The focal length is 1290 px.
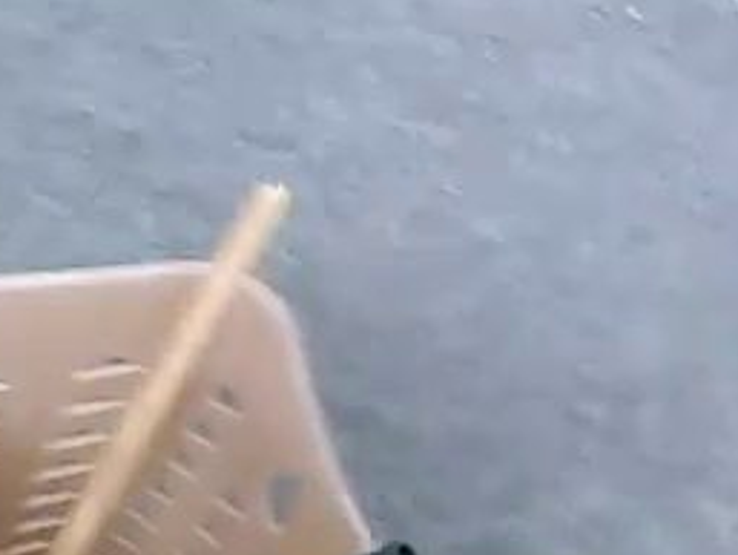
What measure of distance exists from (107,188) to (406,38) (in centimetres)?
15.1

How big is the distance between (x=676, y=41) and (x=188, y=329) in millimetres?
396

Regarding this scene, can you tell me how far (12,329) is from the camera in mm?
254

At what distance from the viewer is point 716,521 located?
461mm

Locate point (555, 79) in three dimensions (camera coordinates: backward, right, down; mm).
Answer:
(-554, 80, -85)

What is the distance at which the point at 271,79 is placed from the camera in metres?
0.495

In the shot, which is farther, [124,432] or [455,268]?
[455,268]

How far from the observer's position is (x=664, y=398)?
48.3cm

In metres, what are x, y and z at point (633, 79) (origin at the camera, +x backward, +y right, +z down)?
(-0.573, 0.117, -0.089)

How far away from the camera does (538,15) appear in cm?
57.3

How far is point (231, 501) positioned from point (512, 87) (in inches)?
11.88

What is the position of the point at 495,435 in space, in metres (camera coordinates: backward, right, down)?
(-0.446, 0.043, 0.055)

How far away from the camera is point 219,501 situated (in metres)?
0.286

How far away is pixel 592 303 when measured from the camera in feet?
1.626

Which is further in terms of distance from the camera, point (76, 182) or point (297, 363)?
point (76, 182)

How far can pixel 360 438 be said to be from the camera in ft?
1.397

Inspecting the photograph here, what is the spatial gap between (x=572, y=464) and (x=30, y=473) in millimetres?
217

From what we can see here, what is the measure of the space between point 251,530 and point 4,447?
0.053 meters

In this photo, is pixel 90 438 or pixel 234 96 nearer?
pixel 90 438

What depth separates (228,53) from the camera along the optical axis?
1.620 ft

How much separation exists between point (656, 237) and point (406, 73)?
12.1cm
